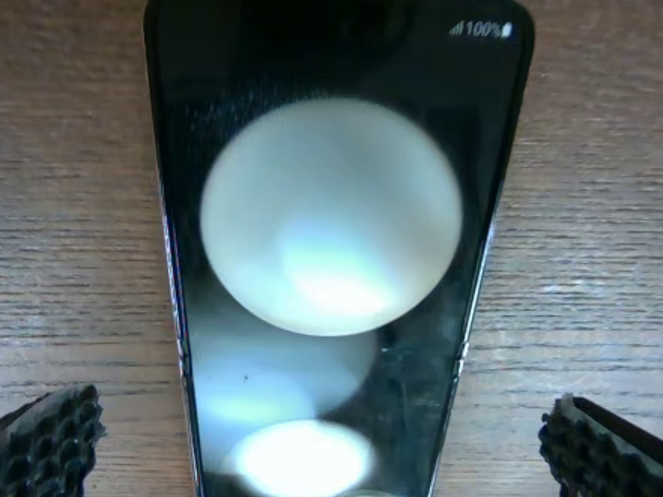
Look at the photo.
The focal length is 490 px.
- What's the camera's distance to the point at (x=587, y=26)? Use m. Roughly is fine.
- I'd say 0.10m.
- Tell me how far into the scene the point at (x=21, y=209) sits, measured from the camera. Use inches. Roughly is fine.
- The point at (x=21, y=209) sits about 4in away.
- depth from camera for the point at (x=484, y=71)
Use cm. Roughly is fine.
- Somewhere near 9cm.
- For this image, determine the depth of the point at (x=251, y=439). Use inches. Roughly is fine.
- Roughly 5in.
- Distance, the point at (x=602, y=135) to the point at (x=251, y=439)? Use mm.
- 117mm
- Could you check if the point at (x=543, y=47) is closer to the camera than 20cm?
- Yes
